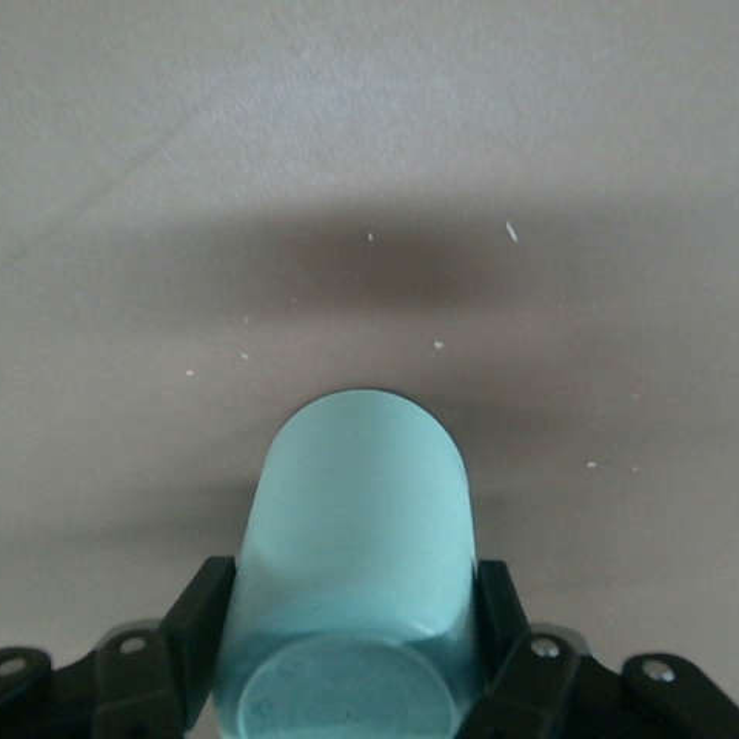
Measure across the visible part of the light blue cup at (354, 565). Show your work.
True size ≈ 5.5 cm
Edge pixels: (240, 565), (473, 565)
Size in pixels = 473 - 240 = 233 px
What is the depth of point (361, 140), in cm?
16.3
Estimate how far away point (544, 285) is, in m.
0.18
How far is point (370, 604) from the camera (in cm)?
11.7
